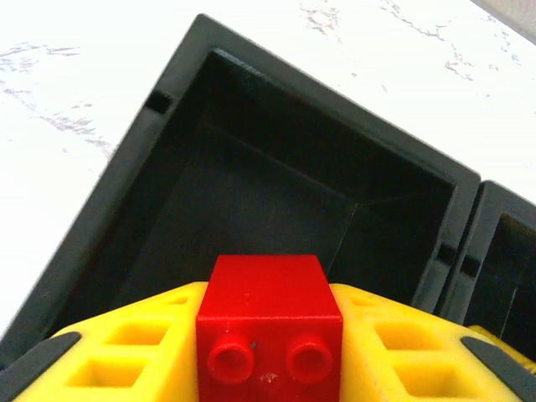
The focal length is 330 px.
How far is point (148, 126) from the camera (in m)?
0.101
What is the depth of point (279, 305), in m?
0.074
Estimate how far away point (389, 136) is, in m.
0.118
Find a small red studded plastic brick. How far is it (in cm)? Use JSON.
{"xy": [269, 322], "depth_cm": 6.9}
